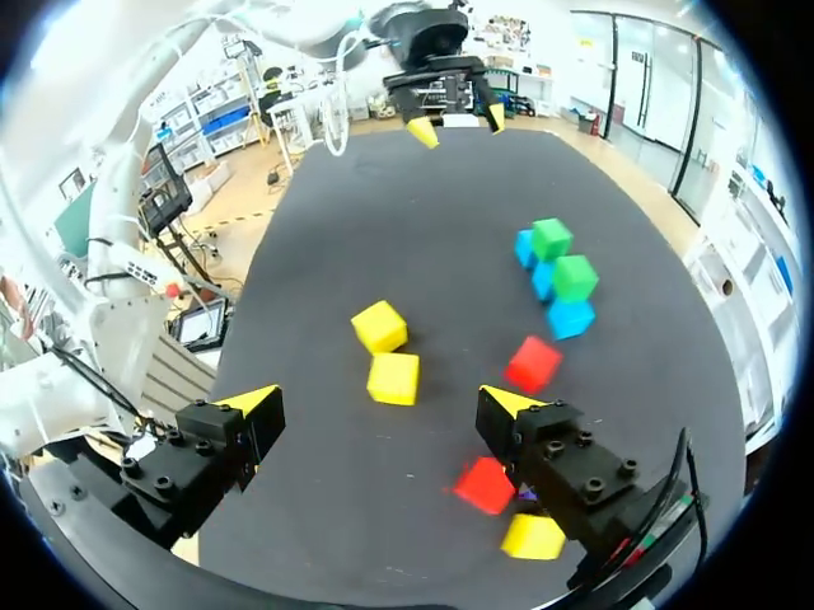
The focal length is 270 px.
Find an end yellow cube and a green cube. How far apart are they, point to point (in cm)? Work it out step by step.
End yellow cube: at (379, 327), depth ≈ 20.7 cm
Green cube: at (575, 276), depth ≈ 18.0 cm
Offset across the image ≈ 16.3 cm
Depth offset = 20.7 - 18.0 = 2.7 cm
Straight-line distance = sqrt(offset across the image^2 + depth offset^2) = sqrt(16.3^2 + 2.7^2) = 16.5 cm
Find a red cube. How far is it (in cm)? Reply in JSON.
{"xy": [532, 367], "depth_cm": 16.9}
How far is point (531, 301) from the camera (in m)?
0.238
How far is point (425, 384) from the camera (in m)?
0.204
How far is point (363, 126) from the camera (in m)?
3.015
